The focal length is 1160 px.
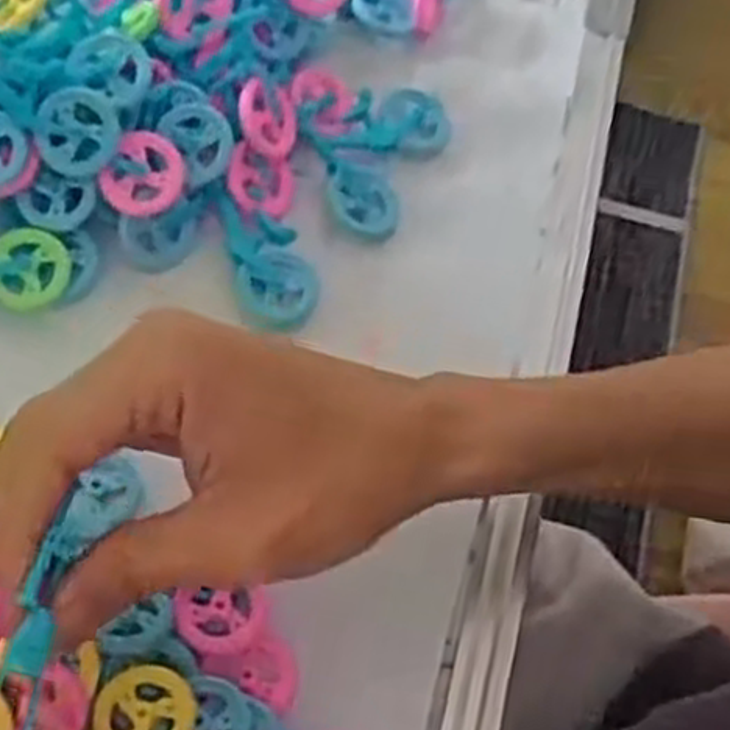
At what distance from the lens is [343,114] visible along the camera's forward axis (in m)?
0.471

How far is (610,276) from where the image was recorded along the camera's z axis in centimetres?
114.9

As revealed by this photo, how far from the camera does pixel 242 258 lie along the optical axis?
426 mm

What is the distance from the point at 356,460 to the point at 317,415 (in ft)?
0.051

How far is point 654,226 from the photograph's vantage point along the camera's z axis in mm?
1146

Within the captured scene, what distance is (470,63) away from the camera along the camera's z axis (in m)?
0.508

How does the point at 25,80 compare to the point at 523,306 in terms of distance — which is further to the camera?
the point at 523,306

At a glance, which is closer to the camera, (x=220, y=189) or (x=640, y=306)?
(x=220, y=189)

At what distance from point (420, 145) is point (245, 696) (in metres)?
0.237

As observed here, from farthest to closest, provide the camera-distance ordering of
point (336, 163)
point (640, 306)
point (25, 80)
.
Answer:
1. point (640, 306)
2. point (336, 163)
3. point (25, 80)

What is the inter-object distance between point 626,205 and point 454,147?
28.35 inches

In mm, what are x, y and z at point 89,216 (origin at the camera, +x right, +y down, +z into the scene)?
(-99, -53, 413)

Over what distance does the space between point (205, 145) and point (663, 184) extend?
2.780 ft

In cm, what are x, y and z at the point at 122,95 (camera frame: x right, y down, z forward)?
(-8.5, -9.3, 40.7)

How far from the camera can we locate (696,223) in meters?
1.145

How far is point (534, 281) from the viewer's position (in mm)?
458

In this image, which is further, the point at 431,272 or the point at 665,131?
the point at 665,131

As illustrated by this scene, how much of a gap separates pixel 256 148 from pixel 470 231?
90 mm

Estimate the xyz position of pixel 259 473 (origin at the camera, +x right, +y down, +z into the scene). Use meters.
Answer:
(-0.026, 0.026, 0.278)

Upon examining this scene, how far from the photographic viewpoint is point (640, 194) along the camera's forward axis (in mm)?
1190

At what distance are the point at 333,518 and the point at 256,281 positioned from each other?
157 millimetres

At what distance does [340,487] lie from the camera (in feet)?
0.939

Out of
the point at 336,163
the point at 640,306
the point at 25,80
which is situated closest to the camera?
the point at 25,80
